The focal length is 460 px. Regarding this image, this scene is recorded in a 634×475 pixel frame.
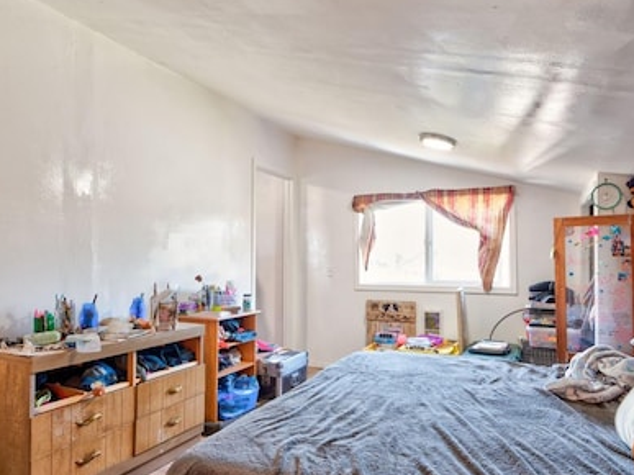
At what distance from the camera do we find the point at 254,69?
8.79 feet

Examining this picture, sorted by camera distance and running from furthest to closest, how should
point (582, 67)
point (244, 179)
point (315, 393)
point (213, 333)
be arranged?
1. point (244, 179)
2. point (213, 333)
3. point (315, 393)
4. point (582, 67)

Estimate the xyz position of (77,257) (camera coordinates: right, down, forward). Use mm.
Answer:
(-1442, 125, 2685)

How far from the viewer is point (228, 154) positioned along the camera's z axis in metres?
4.05

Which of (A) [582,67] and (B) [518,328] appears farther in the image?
(B) [518,328]

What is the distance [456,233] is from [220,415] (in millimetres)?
2857

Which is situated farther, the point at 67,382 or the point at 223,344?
the point at 223,344

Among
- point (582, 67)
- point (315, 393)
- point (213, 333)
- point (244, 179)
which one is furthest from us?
point (244, 179)

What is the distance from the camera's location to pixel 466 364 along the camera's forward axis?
2603 mm

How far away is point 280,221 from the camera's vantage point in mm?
5220

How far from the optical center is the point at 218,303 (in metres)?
3.74

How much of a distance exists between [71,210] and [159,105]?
1082mm

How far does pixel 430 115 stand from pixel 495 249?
2.22m

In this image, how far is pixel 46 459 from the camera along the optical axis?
1.99 m

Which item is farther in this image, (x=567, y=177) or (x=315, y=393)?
(x=567, y=177)

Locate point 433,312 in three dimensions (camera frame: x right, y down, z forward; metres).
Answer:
(1.16, 0.75, 4.62)

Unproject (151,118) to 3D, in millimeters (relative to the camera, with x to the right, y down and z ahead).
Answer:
(-1192, -848, 3244)

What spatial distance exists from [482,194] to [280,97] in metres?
2.29

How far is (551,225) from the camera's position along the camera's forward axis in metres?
4.27

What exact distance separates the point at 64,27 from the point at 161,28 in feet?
2.27

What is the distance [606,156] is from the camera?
105 inches

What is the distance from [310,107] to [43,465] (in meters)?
2.59

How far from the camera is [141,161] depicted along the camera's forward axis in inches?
124
